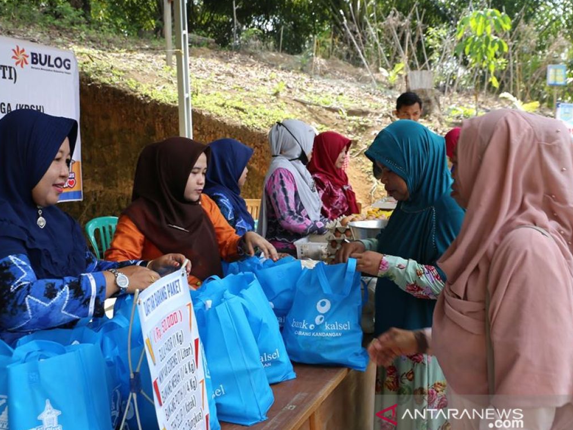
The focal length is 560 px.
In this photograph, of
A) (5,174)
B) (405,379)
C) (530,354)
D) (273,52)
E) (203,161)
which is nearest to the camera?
(530,354)

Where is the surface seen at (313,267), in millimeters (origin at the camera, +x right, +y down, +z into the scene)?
(103, 200, 2133)

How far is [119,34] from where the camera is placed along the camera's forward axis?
12994 mm

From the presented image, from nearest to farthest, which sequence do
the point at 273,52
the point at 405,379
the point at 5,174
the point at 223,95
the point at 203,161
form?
the point at 5,174, the point at 405,379, the point at 203,161, the point at 223,95, the point at 273,52

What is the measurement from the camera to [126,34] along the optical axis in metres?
13.1

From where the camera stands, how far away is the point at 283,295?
2.08 meters

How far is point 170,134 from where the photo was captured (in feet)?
32.9

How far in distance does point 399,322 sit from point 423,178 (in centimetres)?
56

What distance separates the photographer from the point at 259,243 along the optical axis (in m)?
2.63

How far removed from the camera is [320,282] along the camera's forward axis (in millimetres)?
1999

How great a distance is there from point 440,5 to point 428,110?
14.4 ft

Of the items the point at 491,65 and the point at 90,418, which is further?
the point at 491,65

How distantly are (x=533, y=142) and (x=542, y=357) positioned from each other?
48cm

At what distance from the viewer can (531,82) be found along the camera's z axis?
41.4 ft

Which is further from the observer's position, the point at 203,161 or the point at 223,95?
the point at 223,95

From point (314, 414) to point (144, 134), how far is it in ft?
28.9

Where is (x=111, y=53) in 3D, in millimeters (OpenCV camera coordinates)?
(-3669, -3397, 11563)

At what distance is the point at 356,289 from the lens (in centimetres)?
203

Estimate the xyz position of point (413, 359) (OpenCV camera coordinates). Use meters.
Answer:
(0.49, 0.56, 2.20)

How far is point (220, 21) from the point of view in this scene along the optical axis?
45.4 feet

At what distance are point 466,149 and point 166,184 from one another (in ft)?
5.05

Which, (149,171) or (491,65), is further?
(491,65)

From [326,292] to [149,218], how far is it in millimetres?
947
